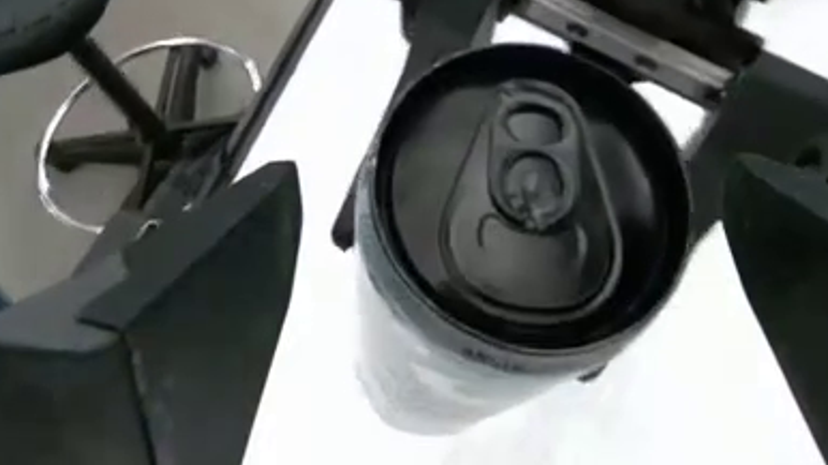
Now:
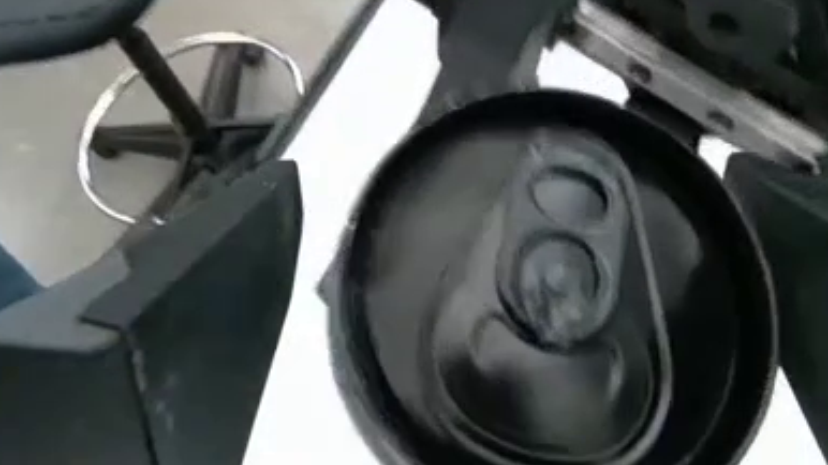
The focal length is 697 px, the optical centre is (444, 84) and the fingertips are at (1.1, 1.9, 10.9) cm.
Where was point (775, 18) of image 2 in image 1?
out of view
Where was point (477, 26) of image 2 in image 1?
[439, 9]
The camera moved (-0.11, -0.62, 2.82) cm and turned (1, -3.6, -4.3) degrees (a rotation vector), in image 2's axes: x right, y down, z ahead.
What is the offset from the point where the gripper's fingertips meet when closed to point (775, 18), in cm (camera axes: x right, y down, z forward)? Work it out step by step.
In image 1: out of view, so can't triangulate
Estimated depth ≈ 13.3 cm
Right of the camera = (x - centre x) * depth / focal length = (775 - 444) * 13.3 / 697 = 6.3 cm
Down from the camera = (y - centre y) * depth / focal length = (18 - 84) * 13.3 / 697 = -1.3 cm
From the fingertips = (right, down, depth) - fingertips = (6.3, -1.3, 13.3) - (1.1, 1.9, 10.9) = (5.2, -3.2, 2.4) cm
Between the fingers? no
